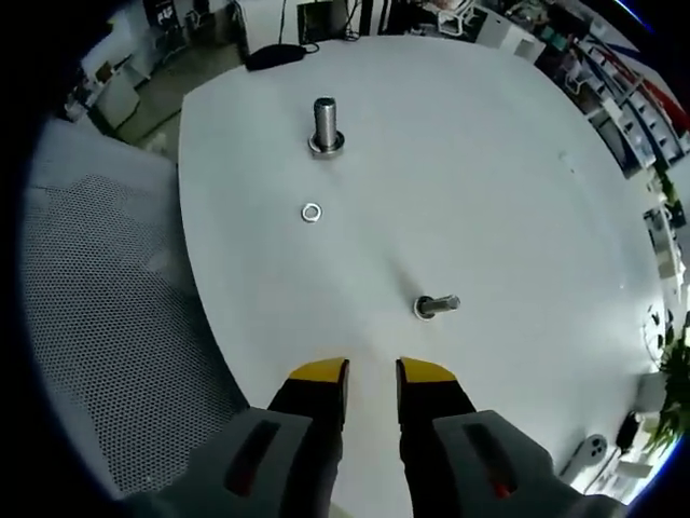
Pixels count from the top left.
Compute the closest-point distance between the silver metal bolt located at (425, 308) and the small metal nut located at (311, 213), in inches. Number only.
4.3

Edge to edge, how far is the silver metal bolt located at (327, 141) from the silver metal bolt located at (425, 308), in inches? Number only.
6.0

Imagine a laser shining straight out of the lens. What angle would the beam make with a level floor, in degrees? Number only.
75

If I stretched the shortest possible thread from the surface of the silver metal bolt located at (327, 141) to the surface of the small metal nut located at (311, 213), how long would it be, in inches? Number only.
2.0

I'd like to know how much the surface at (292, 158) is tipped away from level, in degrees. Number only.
0

